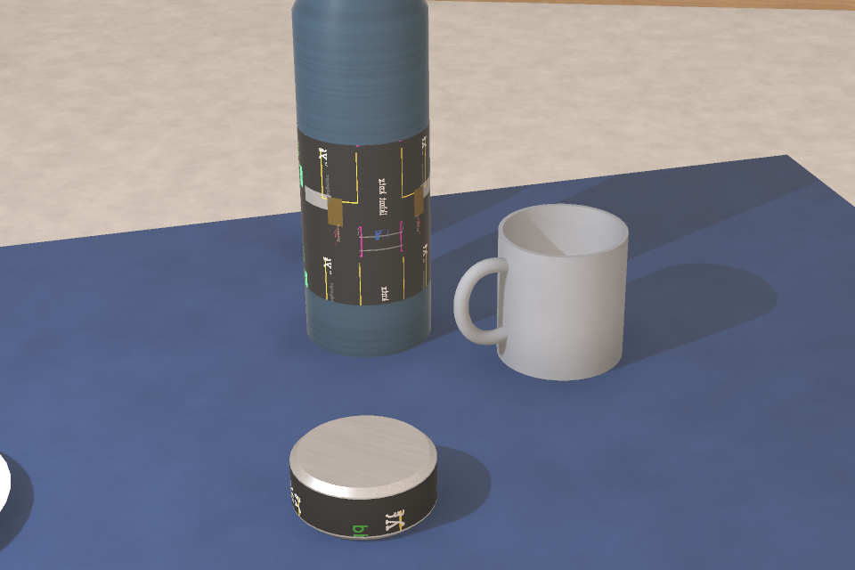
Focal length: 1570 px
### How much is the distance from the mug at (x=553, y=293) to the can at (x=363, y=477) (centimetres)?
20.7 centimeters

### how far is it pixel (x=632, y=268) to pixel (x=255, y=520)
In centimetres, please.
41.4 centimeters

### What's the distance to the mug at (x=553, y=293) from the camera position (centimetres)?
101.5 centimeters

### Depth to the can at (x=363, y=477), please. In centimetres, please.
87.8 centimeters

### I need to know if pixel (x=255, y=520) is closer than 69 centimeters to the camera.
no

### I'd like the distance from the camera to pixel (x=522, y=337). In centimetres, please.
104.0 centimeters

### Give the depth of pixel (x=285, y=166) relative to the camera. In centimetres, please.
308.6 centimeters

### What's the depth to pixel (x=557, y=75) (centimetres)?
355.8 centimeters

